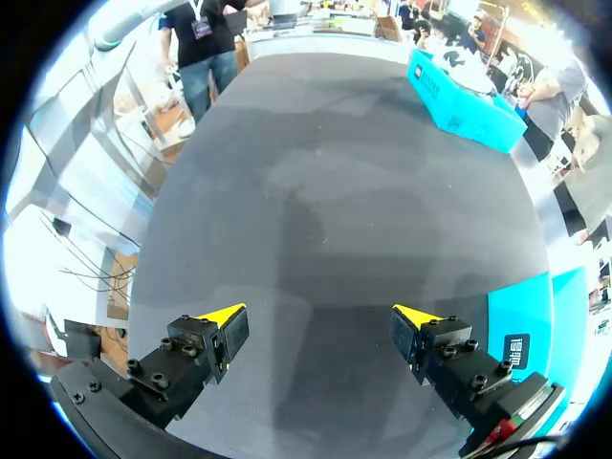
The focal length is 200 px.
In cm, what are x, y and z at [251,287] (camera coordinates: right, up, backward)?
(-9.5, -7.2, -26.1)

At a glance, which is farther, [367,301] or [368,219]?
[368,219]

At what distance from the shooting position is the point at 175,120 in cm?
152.3

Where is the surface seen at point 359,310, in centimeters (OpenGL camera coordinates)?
(5.2, -9.9, -25.0)

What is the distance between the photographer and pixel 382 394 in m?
0.201

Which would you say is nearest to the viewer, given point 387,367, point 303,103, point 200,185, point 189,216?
point 387,367

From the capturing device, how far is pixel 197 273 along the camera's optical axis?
26.6 centimetres

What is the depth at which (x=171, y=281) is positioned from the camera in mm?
258

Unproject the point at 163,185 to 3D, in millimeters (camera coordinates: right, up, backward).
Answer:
(-346, 111, -335)

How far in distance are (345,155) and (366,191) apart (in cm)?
8.9

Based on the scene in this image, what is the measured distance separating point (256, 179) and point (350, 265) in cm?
21.5

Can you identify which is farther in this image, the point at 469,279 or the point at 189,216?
the point at 189,216

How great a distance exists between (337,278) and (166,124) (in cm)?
250.8

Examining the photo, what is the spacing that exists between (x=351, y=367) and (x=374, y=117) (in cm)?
50.0

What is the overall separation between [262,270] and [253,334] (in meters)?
0.091

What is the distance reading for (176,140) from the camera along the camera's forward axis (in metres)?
1.372

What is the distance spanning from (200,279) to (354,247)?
237 millimetres

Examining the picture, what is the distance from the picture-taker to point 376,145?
36.7 cm

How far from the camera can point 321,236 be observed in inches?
11.44

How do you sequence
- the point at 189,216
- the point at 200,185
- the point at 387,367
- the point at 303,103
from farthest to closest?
the point at 303,103 > the point at 200,185 > the point at 189,216 > the point at 387,367

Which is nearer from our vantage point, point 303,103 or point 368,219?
point 368,219

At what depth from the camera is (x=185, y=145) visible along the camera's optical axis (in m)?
0.381

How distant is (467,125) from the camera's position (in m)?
0.365
